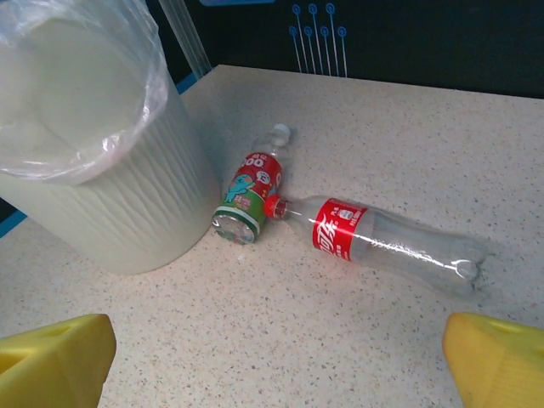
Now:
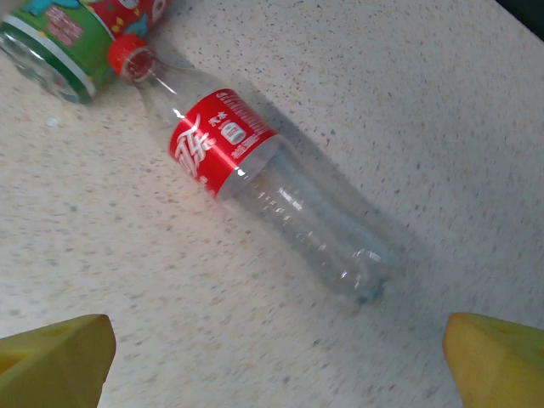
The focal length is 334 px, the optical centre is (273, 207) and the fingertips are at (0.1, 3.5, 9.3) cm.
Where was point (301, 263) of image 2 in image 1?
[422, 284]
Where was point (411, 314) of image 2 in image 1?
[527, 294]
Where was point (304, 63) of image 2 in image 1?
[369, 174]
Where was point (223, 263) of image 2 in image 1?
[369, 301]
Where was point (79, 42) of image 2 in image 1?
[250, 206]
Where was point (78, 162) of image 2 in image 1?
[260, 273]
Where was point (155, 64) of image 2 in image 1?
[287, 204]
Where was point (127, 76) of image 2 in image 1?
[276, 216]
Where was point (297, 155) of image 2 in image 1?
[389, 216]
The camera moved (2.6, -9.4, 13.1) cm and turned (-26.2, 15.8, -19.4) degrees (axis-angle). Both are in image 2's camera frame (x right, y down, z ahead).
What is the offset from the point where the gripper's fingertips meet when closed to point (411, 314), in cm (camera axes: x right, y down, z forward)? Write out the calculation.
Same point in image 1: (527, 294)
Lens distortion: small
Corrected for the turn = (527, 294) rotated by (26.2, -15.8, 19.4) degrees = (386, 191)
Shift in y = 191 - 314 = -123 px
Pixels from centre = 191 - 207 = -16 px
Depth = (focal length * move down - pixels from centre * move ahead) / shift = (334 * (-9.4) - (-16) * 13.1) / (-123) = (-3139.6 - (-209.6)) / (-123) = -2930 / (-123) = 23.8 cm
Right of the camera ~ 10.0 cm
Down from the camera ~ 7.7 cm
From the fingertips = (right, down, depth) - fingertips = (10.0, 7.7, 23.8) - (0.1, 3.5, 9.3) = (9.9, 4.2, 14.5) cm
Between the fingers? no
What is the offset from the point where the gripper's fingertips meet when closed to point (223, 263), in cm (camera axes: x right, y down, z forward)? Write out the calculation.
Same point in image 1: (369, 301)
Lens distortion: small
Corrected for the turn = (369, 301) rotated by (26.2, -15.8, 19.4) degrees = (264, 156)
Shift in y = 156 - 263 = -107 px
Pixels from centre = 156 - 207 = -51 px
Depth = (focal length * move down - pixels from centre * move ahead) / shift = (334 * (-9.4) - (-51) * 13.1) / (-107) = (-3139.6 - (-668.1)) / (-107) = -2471.5 / (-107) = 23.1 cm
Right of the camera = (x - centre x) * depth / focal length = (223 - 273) * 23.1 / 334 = -3.5 cm
Down from the camera = (y - centre y) * depth / focal length = (263 - 207) * 23.1 / 334 = 3.9 cm
From the fingertips = (right, down, depth) - fingertips = (-3.5, 3.9, 23.1) - (0.1, 3.5, 9.3) = (-3.6, 0.4, 13.8) cm
Between the fingers? no
